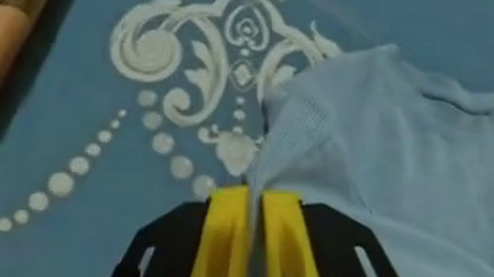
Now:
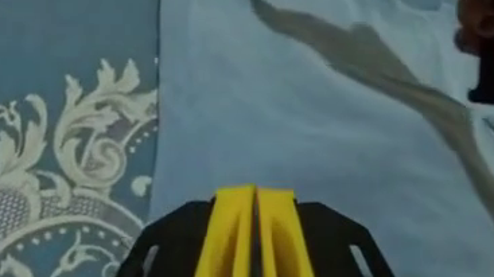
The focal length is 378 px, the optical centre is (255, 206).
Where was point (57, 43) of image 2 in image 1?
out of view
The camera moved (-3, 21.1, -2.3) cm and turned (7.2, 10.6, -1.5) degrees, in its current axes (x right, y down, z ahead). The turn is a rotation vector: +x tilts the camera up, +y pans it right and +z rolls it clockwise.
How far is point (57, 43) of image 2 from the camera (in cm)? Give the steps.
In image 1: out of view, so can't triangulate
Depth ≈ 22.6 cm
